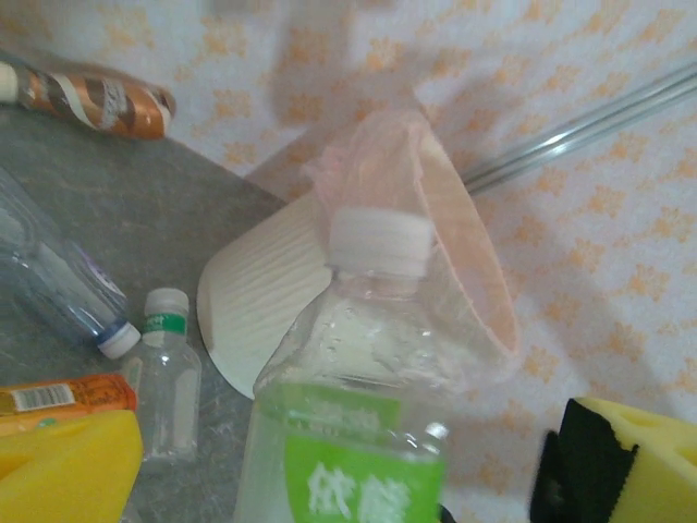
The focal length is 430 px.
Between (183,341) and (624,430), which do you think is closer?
(624,430)

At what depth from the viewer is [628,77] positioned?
0.641 metres

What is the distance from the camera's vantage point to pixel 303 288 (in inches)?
16.17

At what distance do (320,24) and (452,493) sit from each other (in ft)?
2.310

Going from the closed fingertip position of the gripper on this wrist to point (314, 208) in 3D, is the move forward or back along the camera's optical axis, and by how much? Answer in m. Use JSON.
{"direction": "forward", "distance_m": 0.300}

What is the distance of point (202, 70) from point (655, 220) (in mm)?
665

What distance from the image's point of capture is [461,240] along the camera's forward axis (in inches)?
22.70

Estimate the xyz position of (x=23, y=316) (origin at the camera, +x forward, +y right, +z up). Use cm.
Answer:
(34.3, -25.9, -4.4)

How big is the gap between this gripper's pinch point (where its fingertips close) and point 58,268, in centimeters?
32.9

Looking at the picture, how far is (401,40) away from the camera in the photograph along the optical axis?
0.510 meters

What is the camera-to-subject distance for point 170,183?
1.765 ft

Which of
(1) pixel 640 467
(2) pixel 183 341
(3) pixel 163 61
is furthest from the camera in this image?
(3) pixel 163 61

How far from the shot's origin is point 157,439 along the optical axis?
0.341 m

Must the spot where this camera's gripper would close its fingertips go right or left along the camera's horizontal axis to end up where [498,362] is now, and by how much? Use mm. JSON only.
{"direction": "right", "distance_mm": 139}

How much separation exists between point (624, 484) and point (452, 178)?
51.0cm

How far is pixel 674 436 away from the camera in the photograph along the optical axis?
0.226 feet

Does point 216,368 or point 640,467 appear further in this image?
point 216,368

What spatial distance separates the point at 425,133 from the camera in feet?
1.585

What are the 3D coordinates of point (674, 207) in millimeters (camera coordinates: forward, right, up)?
(625, 488, 81)

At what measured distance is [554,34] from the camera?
543 millimetres

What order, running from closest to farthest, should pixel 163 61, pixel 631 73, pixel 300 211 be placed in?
pixel 300 211 < pixel 163 61 < pixel 631 73

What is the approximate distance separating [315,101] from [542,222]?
432mm

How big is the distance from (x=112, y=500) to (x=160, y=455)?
0.950 feet

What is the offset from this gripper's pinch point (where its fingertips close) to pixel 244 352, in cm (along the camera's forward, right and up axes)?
(37.0, -10.8, -6.3)

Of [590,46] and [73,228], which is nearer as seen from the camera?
[73,228]

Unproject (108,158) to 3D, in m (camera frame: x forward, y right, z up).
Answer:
(0.472, -0.261, 0.115)

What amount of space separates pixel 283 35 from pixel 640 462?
1.667ft
